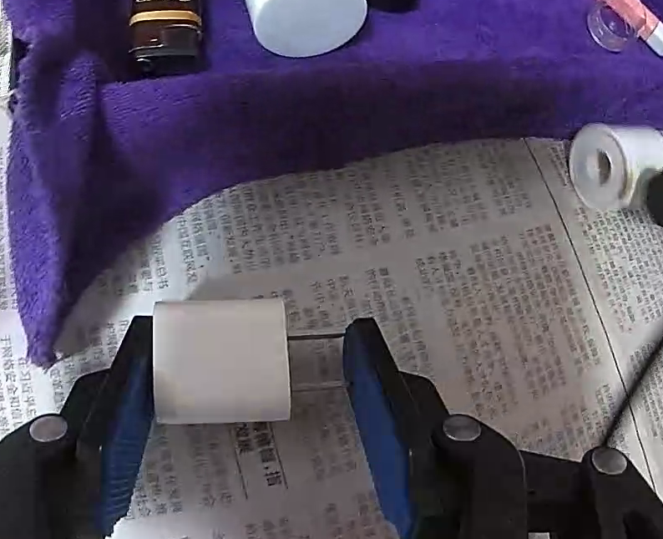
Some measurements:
Operator: Please tell me the depth of the spot at pixel (321, 374) as seen from the camera. Measure in millimetres.
Robot: 131
Operator: Which of these two is further from the camera: the spot at pixel (149, 83), the spot at pixel (586, 72)?
Robot: spot at pixel (586, 72)
Operator: Find the depth of the spot at pixel (391, 332). Measure in millimetres.
Robot: 140
Operator: Depth of the spot at pixel (473, 460) from the viewer? Measure in millimetres.
Robot: 76
Operator: I'm wondering how far the spot at pixel (149, 83) is from the spot at pixel (391, 332). Measure in millimetres.
Robot: 89
Operator: What's the distance from my viewpoint to the spot at pixel (222, 493)? Measure in millimetres.
Robot: 116
Operator: The spot at pixel (586, 72) is how far from the spot at pixel (321, 374)? Measure in millimetres.
Robot: 126
